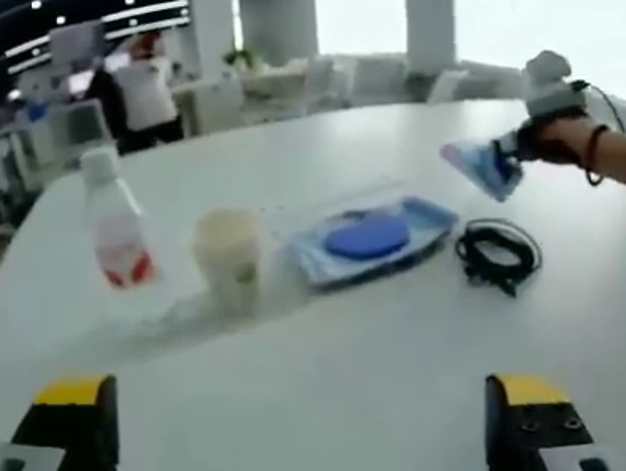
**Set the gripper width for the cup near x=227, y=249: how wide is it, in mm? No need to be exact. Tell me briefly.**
56 mm wide.

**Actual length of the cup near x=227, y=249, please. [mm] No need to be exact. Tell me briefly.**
98 mm.

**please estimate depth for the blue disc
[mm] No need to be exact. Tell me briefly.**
About 398 mm.

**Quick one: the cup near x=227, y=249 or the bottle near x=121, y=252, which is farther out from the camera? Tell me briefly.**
The cup lies farther out.

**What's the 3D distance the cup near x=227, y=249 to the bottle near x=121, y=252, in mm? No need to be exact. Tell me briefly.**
Best guess: 91 mm.

